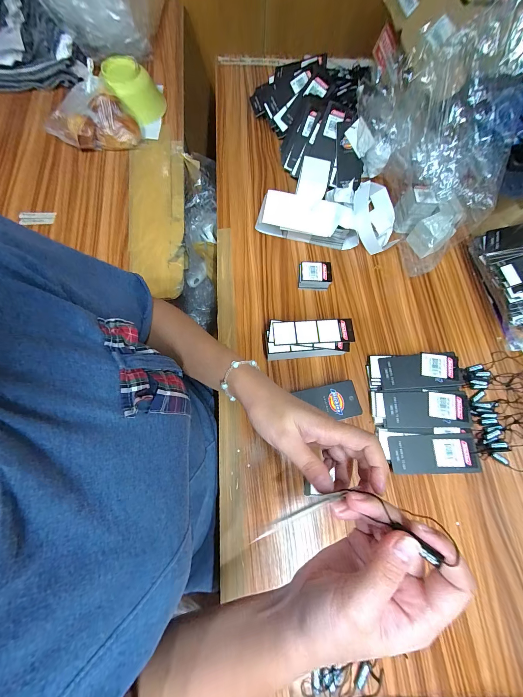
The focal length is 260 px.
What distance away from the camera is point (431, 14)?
496mm

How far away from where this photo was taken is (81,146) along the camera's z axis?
515 mm

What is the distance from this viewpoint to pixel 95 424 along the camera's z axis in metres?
0.18

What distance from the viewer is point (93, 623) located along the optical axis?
0.497 ft

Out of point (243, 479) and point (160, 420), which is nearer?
point (160, 420)

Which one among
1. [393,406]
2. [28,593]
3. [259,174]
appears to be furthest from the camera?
[259,174]

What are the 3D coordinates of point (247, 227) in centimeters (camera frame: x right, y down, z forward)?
(-2.7, -22.9, 49.5)

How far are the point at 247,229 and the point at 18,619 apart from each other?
0.52m

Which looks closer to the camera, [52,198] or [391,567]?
[391,567]

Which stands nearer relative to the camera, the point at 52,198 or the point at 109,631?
the point at 109,631

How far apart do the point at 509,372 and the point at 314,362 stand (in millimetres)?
309

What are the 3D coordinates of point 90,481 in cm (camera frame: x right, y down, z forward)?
(-11.5, 8.9, 17.5)

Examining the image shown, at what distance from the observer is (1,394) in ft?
0.46

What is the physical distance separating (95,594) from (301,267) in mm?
440

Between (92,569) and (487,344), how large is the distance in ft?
1.86

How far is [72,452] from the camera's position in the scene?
0.17 meters

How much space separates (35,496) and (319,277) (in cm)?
41.9

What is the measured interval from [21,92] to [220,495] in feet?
3.07

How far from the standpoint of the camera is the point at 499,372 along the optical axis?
411mm

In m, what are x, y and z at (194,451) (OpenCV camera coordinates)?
(-0.081, 0.125, 0.316)

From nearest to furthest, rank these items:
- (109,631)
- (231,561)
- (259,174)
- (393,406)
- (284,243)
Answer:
(109,631)
(231,561)
(393,406)
(284,243)
(259,174)

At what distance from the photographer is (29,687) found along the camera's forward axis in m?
0.12

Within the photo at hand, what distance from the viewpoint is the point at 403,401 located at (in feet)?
1.24
